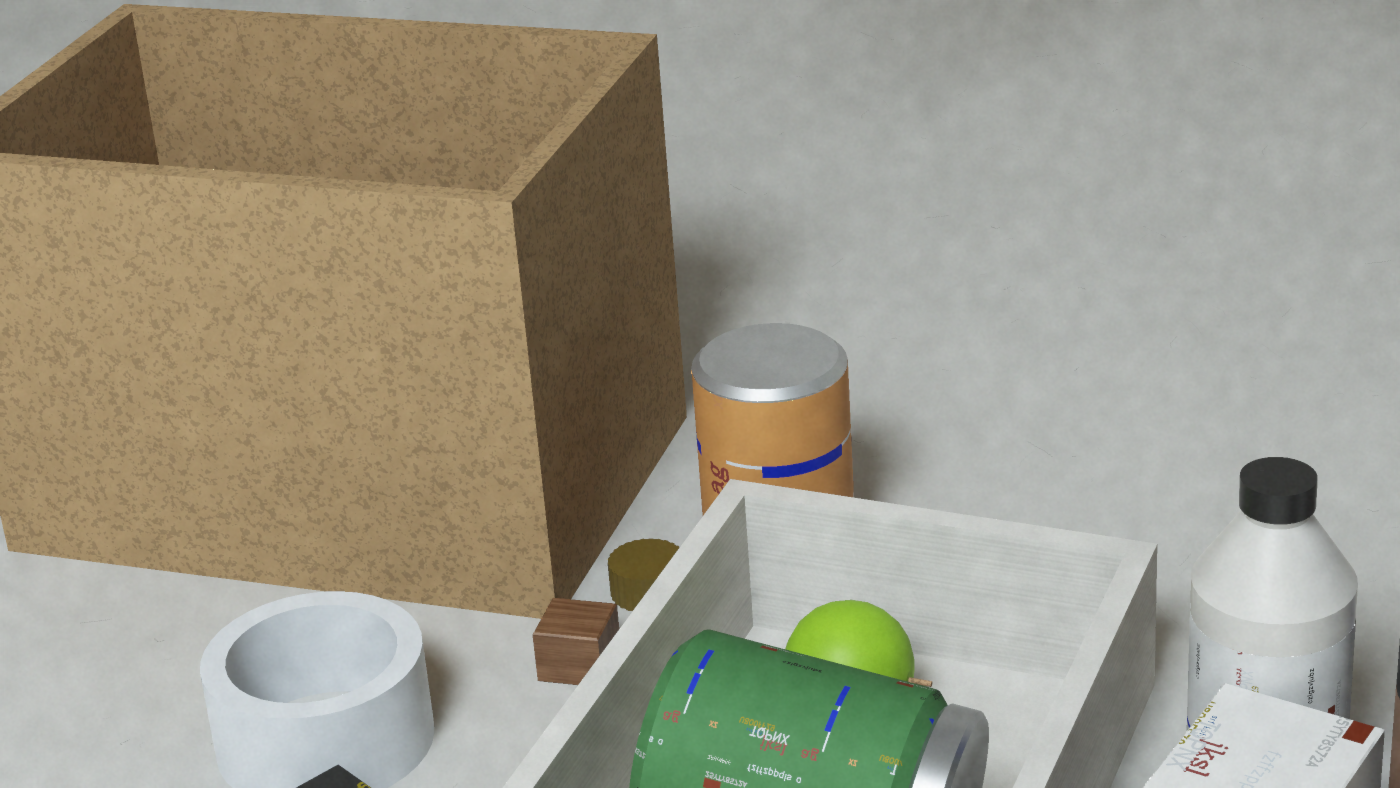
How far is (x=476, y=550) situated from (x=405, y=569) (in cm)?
4.2

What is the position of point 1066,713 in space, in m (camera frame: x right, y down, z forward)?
(0.145, 0.127, 1.062)

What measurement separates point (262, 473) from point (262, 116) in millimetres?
228

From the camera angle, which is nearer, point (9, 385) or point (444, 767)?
point (444, 767)

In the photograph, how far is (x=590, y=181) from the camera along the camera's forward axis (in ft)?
4.151

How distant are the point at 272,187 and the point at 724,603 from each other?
10.93 inches

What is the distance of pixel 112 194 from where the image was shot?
4.059 feet

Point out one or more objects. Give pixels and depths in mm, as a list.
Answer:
- block [572,638]: 1217 mm

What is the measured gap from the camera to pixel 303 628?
122.1cm

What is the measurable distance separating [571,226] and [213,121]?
0.924 ft

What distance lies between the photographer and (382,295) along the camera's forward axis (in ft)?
3.996

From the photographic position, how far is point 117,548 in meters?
1.344

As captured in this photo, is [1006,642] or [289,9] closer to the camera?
[1006,642]

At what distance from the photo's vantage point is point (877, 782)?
97.1cm

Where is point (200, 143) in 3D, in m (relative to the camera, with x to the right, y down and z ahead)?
(-0.269, -0.135, 1.442)

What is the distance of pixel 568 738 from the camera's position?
42.09 inches

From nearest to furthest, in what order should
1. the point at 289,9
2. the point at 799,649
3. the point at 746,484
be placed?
the point at 799,649
the point at 746,484
the point at 289,9

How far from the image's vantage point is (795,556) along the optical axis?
1230mm
